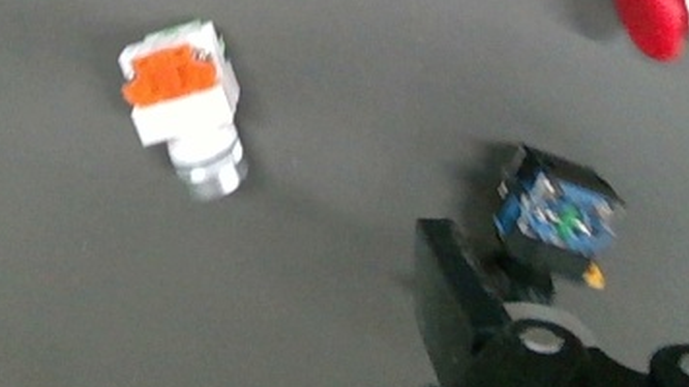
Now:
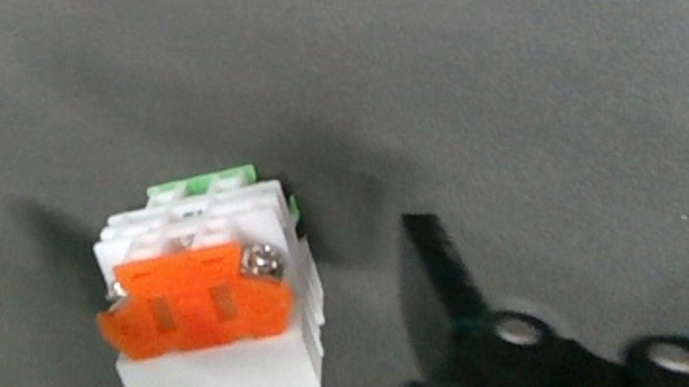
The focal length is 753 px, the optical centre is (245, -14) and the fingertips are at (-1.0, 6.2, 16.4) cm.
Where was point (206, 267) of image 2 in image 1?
[174, 57]
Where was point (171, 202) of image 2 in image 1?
[157, 36]
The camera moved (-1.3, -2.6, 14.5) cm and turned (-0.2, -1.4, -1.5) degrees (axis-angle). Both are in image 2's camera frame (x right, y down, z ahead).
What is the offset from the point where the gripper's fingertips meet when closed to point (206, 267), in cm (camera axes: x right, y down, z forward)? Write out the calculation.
Same point in image 1: (174, 57)
Lens distortion: small
Corrected for the turn = (174, 57) rotated by (0.2, 1.4, 1.5) degrees = (191, 53)
Parallax in y = 53 - 267 = -214 px
Pixels from centre = 53 - (-14) = 67 px
Depth = (focal length × move down - pixels from centre × move ahead) / parallax = (753 × (-2.6) - 67 × 14.5) / (-214) = (-1957.8 - 971.5) / (-214) = -2929.3 / (-214) = 13.7 cm
Right of the camera = (x - centre x) × depth / focal length = (206 - 245) × 13.7 / 753 = -0.7 cm
Down from the camera = (y - centre y) × depth / focal length = (267 - (-14)) × 13.7 / 753 = 5.1 cm
From the fingertips = (right, down, depth) - fingertips = (-0.7, 5.1, 13.7) - (-1.0, 6.2, 16.4) = (0.3, -1.1, -2.7) cm
Is that point where the fingertips would close? maybe
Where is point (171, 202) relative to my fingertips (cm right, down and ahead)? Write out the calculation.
Same point in image 1: (157, 36)
Lens distortion: small
Corrected for the turn = (157, 36) rotated by (0.2, 1.4, 1.5) degrees = (174, 31)
Parallax in y = 31 - 202 = -171 px
Pixels from centre = 31 - (-14) = 45 px
Depth = (focal length × move down - pixels from centre × move ahead) / parallax = (753 × (-2.6) - 45 × 14.5) / (-171) = (-1957.8 - 652.5) / (-171) = -2610.3 / (-171) = 15.3 cm
Right of the camera = (x - centre x) × depth / focal length = (171 - 245) × 15.3 / 753 = -1.5 cm
Down from the camera = (y - centre y) × depth / focal length = (202 - (-14)) × 15.3 / 753 = 4.4 cm
From the fingertips = (right, down, depth) - fingertips = (-1.5, 4.4, 15.3) - (-1.0, 6.2, 16.4) = (-0.5, -1.8, -1.1) cm
Is that point where the fingertips would close? no
